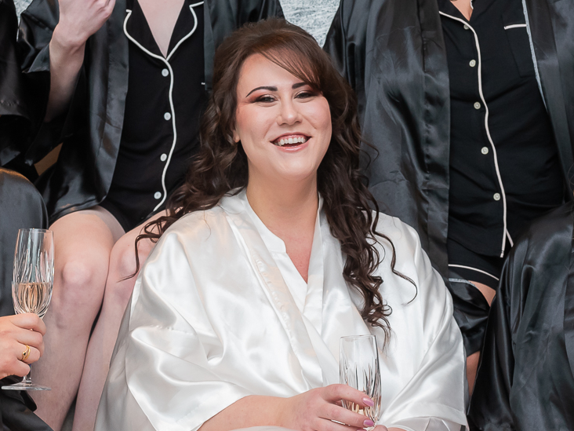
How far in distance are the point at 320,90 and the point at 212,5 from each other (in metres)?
0.77

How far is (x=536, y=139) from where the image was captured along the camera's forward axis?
3.18m

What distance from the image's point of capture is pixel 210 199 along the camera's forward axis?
270 centimetres

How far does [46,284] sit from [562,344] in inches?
42.0

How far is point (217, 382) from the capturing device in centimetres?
238

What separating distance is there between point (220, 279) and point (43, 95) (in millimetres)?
1010

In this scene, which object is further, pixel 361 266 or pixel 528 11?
pixel 528 11

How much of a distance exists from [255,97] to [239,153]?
0.19 meters

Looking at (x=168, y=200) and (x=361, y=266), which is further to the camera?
(x=168, y=200)

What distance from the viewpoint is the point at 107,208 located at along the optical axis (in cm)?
319

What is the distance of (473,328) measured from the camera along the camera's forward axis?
2973 mm

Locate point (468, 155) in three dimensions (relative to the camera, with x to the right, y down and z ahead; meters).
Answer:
(0.49, -0.16, 3.17)

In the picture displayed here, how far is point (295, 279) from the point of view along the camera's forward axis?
255cm

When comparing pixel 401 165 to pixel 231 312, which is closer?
pixel 231 312

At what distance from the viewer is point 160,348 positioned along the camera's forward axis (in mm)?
2436

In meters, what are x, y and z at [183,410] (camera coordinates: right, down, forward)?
(-0.21, 0.40, 2.36)

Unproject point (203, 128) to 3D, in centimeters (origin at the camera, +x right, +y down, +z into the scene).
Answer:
(-20, -21, 279)

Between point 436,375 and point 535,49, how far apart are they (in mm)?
1092

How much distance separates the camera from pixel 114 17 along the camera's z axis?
3.25 metres

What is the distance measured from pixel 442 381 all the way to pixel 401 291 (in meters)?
0.22

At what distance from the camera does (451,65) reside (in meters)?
3.21
